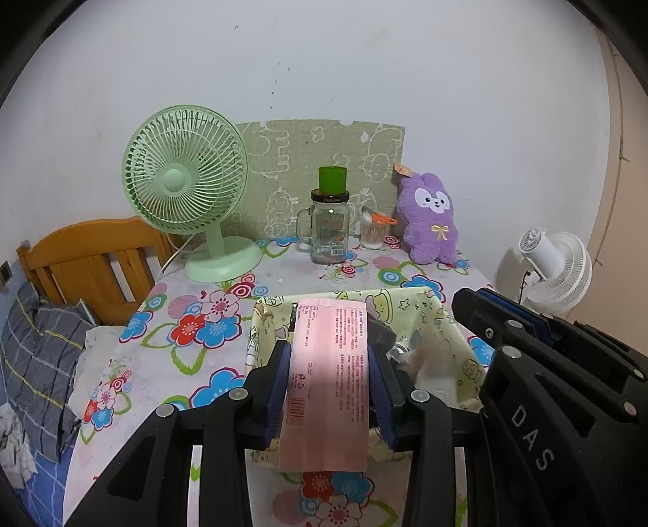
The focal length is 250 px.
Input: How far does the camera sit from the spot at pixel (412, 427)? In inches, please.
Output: The camera is 2.6 in from the spot at pixel (412, 427).
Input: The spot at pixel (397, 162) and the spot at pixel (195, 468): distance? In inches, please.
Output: About 26.1 in, straight-line.
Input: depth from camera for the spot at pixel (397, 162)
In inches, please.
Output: Looks like 20.7 in.
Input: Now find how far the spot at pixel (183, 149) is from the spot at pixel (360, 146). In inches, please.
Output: The distance is about 15.0 in.
